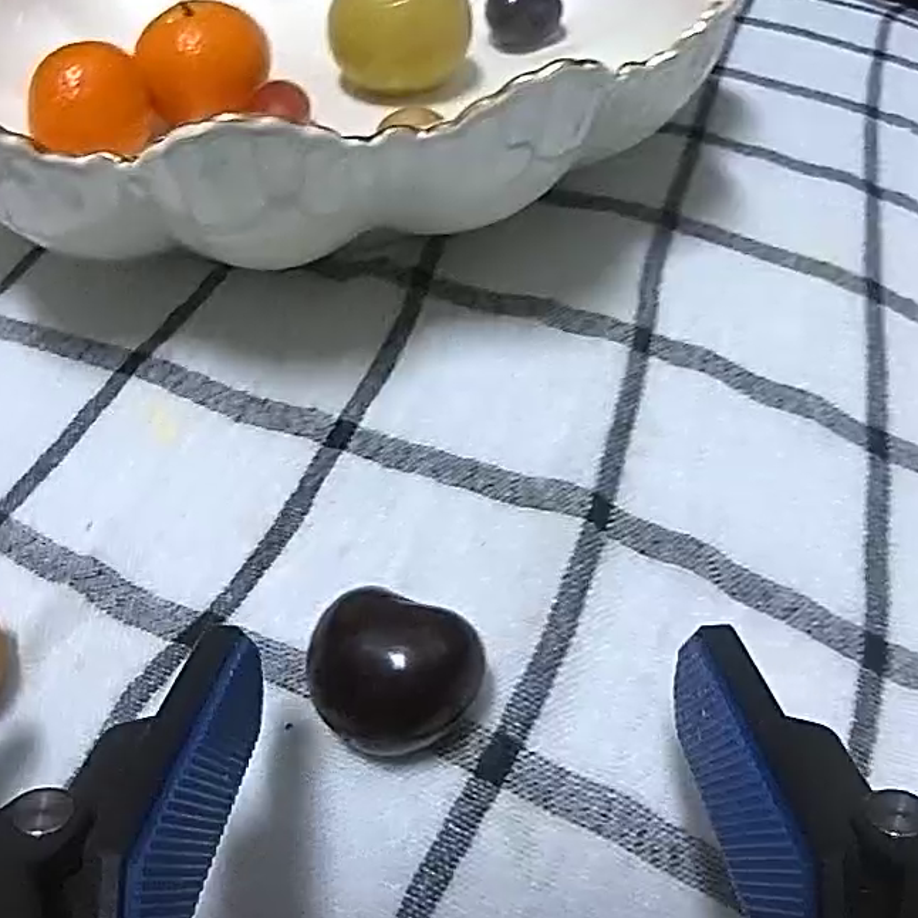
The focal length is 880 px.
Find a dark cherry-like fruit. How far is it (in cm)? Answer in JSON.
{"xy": [392, 671], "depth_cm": 12.8}
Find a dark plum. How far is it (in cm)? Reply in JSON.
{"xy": [523, 13], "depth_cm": 29.0}
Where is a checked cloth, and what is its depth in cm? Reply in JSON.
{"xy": [739, 421], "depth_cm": 18.7}
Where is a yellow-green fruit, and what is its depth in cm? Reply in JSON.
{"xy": [397, 24], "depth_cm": 25.3}
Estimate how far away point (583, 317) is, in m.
0.21
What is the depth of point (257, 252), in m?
0.19
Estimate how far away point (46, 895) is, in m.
0.06
